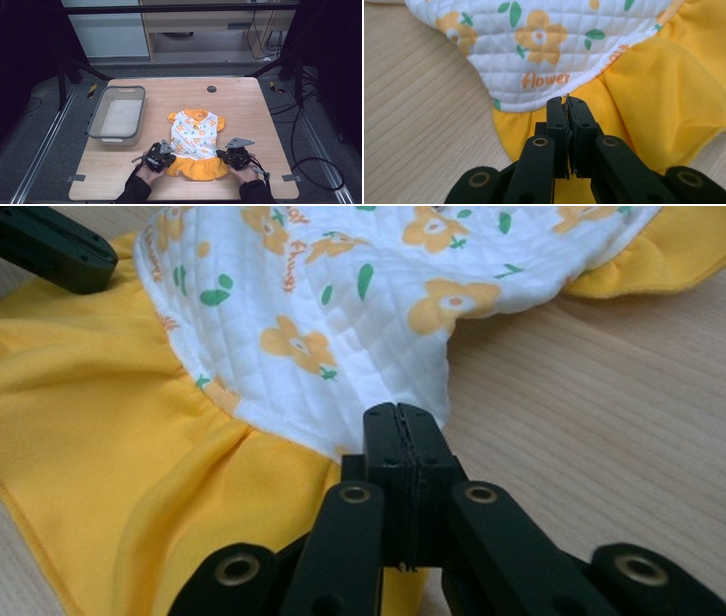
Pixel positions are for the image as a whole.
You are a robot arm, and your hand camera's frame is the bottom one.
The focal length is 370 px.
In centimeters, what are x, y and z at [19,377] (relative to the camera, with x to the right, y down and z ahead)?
(-11.0, -1.1, 11.9)

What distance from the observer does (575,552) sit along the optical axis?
0.110 meters

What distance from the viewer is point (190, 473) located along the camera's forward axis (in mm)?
107

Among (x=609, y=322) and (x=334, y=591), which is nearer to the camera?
(x=334, y=591)

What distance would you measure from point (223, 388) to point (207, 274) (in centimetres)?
5.1

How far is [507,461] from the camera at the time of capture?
126 millimetres

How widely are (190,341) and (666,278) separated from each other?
19.4 centimetres

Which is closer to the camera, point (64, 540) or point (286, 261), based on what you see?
point (64, 540)

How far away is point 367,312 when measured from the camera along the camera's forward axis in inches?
5.06

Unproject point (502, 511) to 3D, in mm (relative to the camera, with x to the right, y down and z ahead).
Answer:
(24, 18, 65)

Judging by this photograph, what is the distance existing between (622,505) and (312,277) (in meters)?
0.141

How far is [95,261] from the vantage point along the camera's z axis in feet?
0.542

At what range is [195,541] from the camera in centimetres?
9.6

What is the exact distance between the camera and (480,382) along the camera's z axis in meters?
0.142

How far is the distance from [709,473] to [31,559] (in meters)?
0.210

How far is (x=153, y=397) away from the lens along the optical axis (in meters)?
0.138

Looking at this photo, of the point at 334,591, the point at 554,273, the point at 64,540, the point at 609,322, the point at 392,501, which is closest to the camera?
the point at 334,591

